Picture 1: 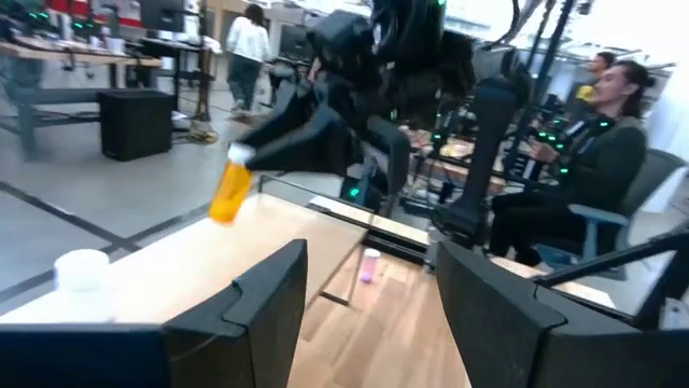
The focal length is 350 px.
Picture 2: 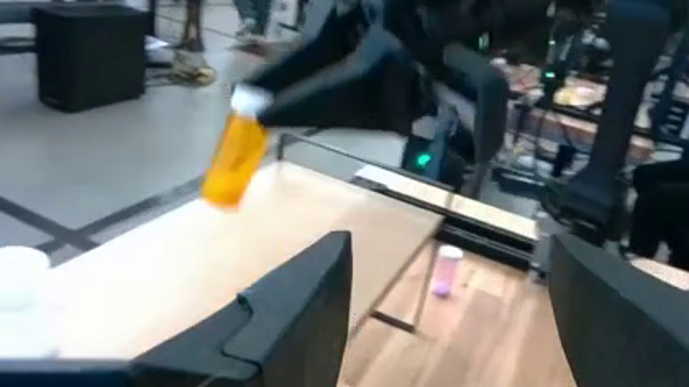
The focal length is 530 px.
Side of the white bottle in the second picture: left.
